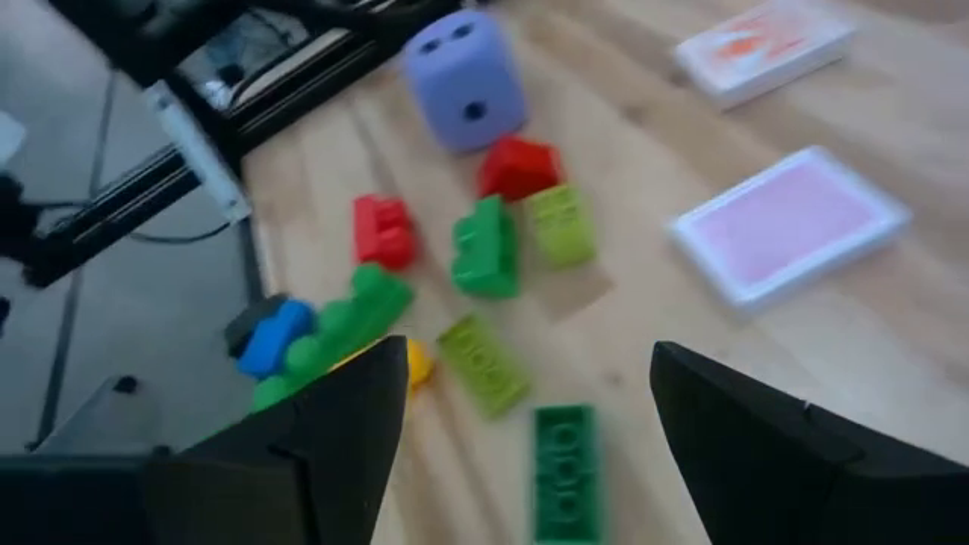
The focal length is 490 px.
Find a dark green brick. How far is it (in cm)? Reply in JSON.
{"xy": [563, 470], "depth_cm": 23.8}
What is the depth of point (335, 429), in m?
0.068
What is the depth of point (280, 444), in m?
0.061
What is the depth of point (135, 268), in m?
2.186
